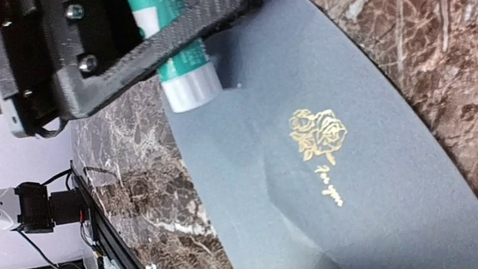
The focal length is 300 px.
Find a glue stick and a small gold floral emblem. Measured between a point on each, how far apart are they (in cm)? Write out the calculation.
Glue stick: pixel (190, 81), depth ≈ 11.1 cm
Small gold floral emblem: pixel (319, 133), depth ≈ 9.9 cm
Difference across the image ≈ 5.2 cm
Depth difference = 11.1 - 9.9 = 1.2 cm
Total distance = √(difference across the image² + depth difference²) = √(5.2² + 1.2²) = 5.3 cm
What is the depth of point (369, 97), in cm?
8.5
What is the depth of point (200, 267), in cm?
16.9
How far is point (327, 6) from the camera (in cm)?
9.3
